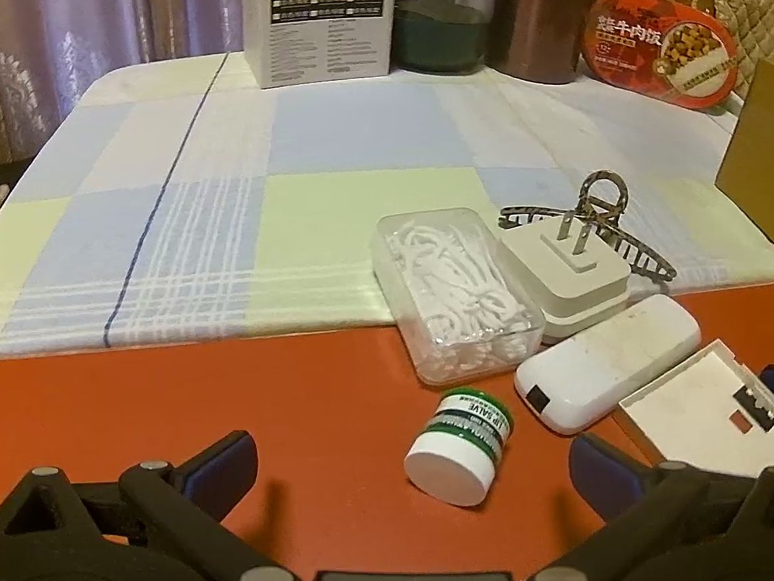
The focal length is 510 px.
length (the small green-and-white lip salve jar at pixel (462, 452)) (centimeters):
4.2
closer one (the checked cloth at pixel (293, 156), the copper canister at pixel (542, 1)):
checked cloth
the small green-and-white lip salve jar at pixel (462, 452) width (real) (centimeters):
2.9
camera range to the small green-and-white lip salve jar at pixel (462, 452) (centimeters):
16.0
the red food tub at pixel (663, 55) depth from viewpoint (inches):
19.4
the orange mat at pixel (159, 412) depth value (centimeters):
19.0
